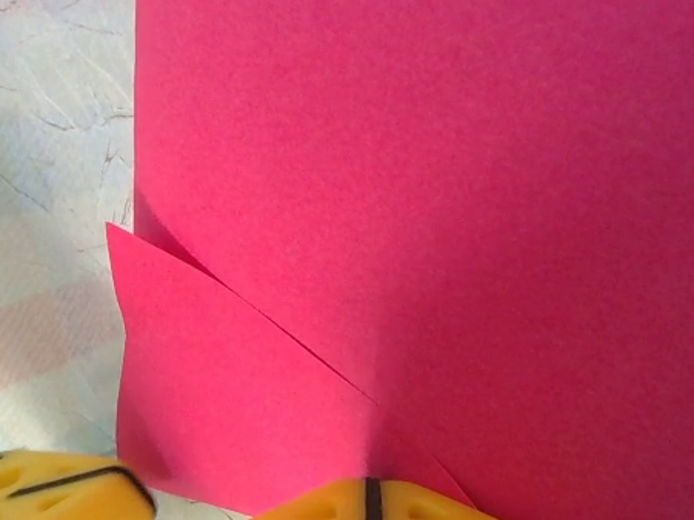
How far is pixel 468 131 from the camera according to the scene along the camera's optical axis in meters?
0.062

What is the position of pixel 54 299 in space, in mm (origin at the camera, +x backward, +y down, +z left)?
(-161, 10, 77)

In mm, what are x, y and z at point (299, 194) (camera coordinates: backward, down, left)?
(-81, -9, 6)

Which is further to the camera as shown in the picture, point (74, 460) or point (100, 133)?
point (74, 460)

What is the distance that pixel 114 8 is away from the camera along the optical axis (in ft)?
0.317

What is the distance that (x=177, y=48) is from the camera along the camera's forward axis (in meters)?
0.089

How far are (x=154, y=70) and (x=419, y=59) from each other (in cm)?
4.9

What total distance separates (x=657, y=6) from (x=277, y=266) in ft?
0.192

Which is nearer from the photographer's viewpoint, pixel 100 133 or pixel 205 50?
pixel 205 50

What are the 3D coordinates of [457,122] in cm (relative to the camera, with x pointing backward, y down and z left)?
(-6.2, -1.4, -1.1)

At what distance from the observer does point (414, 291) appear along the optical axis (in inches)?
2.88

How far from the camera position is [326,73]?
71 millimetres

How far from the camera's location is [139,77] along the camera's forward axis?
9.8cm

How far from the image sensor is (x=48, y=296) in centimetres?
16.3

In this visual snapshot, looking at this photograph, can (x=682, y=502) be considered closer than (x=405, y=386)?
Yes

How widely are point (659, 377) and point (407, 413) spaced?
0.034m

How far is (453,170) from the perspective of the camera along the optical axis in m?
0.064

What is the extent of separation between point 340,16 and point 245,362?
0.059 m

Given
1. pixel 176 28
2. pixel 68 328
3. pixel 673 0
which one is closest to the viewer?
pixel 673 0

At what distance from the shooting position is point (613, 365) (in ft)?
0.193

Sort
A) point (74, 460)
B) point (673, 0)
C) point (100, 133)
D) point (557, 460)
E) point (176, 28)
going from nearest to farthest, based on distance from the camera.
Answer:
point (673, 0) < point (557, 460) < point (176, 28) < point (100, 133) < point (74, 460)

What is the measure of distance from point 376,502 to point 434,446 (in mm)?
11

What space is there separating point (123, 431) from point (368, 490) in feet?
0.297
